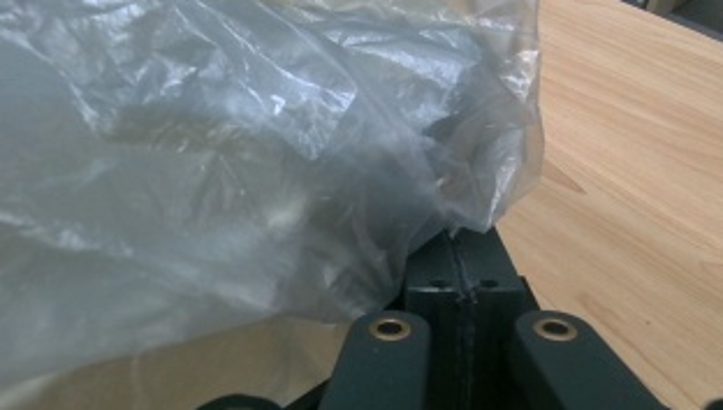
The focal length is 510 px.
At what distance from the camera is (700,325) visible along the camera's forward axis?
0.202 meters

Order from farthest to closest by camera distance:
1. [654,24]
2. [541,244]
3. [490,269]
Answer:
[654,24] > [541,244] > [490,269]

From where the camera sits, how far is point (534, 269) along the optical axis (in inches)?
8.94

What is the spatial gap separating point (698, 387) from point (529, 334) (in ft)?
0.557

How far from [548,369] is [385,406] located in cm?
2.1

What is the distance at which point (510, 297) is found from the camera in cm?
7.8

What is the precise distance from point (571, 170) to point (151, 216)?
0.230 m

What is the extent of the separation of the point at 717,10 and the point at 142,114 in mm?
1781

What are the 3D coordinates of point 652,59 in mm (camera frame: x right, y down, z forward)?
(195, -98, 323)

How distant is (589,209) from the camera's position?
247mm

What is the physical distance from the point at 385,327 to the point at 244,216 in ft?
0.113

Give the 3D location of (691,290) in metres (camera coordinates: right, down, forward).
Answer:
(0.147, 0.038, 0.213)

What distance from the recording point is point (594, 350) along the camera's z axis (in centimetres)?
6.3

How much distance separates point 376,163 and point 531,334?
0.129 ft

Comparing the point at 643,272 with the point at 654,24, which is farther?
the point at 654,24

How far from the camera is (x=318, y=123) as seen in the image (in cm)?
9.0

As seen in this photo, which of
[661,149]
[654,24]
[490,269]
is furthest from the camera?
[654,24]

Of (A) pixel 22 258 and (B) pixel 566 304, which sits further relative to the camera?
(B) pixel 566 304

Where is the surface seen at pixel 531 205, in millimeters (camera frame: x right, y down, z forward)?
(87, 0, 252)

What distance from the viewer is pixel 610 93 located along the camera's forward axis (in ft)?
0.996

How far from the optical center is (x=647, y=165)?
0.263m

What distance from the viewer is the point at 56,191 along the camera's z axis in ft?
0.308

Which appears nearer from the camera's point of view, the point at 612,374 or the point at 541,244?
the point at 612,374
